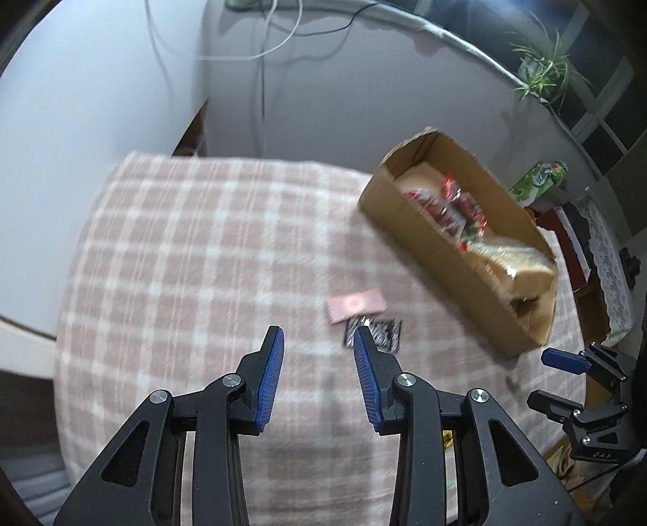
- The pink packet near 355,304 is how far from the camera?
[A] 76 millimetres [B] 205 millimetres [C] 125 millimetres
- B
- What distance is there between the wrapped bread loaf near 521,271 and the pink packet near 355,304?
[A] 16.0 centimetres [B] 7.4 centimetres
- A
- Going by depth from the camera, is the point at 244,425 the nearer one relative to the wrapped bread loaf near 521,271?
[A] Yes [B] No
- A
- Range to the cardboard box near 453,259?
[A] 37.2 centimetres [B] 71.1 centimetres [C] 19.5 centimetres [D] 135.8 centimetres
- C
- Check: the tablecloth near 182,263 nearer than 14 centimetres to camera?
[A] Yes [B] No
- B
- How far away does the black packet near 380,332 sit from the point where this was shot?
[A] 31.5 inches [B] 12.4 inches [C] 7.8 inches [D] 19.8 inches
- C
